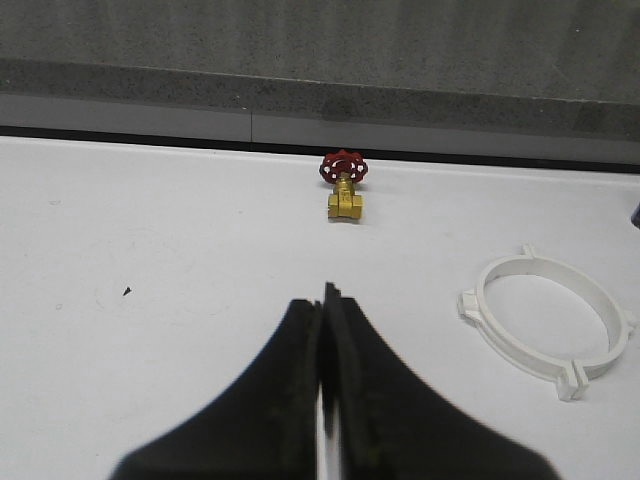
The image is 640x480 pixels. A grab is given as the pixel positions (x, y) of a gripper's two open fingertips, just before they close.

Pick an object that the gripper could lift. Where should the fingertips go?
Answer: [[312, 195], [376, 204]]

